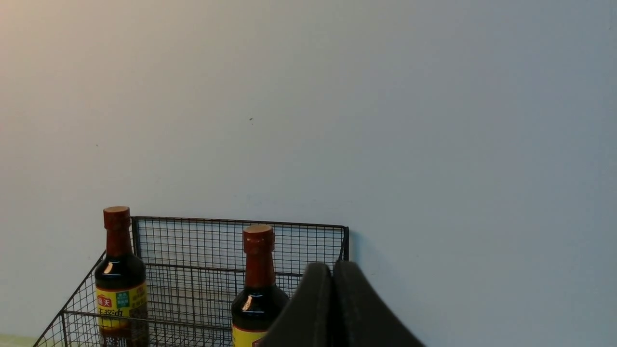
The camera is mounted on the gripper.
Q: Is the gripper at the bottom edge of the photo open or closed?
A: The gripper looks closed, with its fingers together.
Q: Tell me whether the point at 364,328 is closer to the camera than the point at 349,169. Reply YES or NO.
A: YES
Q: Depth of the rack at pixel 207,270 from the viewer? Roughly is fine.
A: Approximately 72 centimetres
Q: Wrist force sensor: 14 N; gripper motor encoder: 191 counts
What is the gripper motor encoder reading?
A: 191 counts
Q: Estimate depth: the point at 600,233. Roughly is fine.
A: Approximately 58 centimetres
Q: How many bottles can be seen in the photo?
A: There are two bottles.
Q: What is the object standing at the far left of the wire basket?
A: A dark sauce bottle
